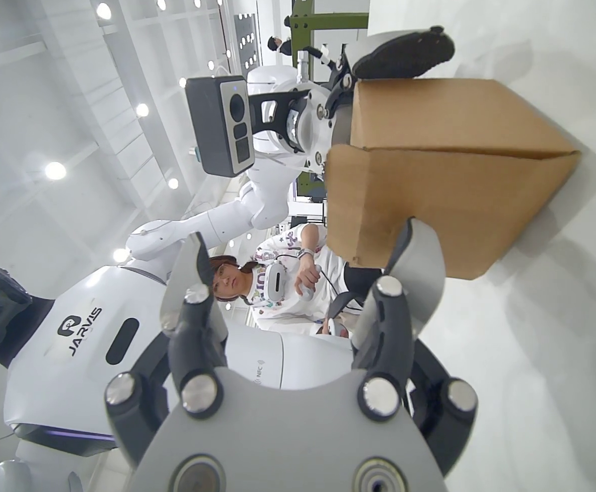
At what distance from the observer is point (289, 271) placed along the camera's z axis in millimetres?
1004

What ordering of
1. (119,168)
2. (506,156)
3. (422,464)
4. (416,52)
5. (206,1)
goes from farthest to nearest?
(206,1) > (119,168) > (416,52) > (506,156) > (422,464)

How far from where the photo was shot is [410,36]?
11.1 centimetres

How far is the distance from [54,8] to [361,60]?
223.18 inches

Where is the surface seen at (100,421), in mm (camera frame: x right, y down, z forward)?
(-273, 243, 321)

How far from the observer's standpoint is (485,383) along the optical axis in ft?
0.48

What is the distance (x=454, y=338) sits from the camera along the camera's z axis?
184 mm

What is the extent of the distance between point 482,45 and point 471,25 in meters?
0.02

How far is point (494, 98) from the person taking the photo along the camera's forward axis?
10.6 cm

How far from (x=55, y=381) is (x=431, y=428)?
45.8cm

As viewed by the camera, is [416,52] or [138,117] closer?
[416,52]

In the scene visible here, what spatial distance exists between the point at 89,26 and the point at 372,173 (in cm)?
595.5

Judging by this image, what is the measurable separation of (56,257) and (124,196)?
157.8 cm

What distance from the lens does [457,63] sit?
0.15m

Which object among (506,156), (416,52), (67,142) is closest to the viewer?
(506,156)

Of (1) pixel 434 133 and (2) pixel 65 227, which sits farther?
(2) pixel 65 227

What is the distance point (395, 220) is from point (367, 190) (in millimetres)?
23

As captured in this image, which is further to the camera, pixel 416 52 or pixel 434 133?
pixel 416 52

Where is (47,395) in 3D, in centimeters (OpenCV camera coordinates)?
(-33.6, 20.2, 30.1)

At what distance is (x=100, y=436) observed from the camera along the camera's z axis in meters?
0.33

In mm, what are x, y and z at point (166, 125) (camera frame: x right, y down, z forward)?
(-2978, -2706, 5055)

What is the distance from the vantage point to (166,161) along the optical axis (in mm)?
5383

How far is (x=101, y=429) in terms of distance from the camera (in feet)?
1.06
